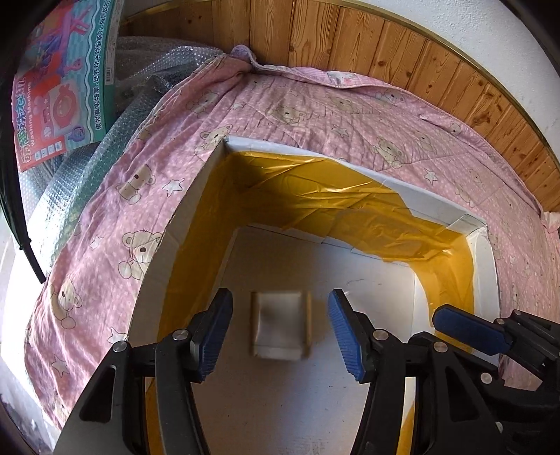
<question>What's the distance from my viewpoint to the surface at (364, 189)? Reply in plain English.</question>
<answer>The scene depth at the surface at (364, 189) is 5.4 inches.</answer>
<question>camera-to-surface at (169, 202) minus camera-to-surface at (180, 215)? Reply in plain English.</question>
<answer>The camera's distance to the surface at (169, 202) is greater than its distance to the surface at (180, 215) by 4.3 inches.</answer>
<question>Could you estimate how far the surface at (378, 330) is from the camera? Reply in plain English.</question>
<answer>From the viewpoint of this photo, the surface at (378, 330) is 3.0 inches away.</answer>
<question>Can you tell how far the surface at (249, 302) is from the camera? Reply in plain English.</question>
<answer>From where the picture was taken, the surface at (249, 302) is about 7.8 inches away.</answer>
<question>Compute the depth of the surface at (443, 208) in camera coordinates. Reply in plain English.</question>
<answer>The photo places the surface at (443, 208) at a depth of 5.1 inches.</answer>
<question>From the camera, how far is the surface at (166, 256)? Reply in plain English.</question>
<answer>The surface at (166, 256) has a depth from the camera of 4.1 inches.</answer>
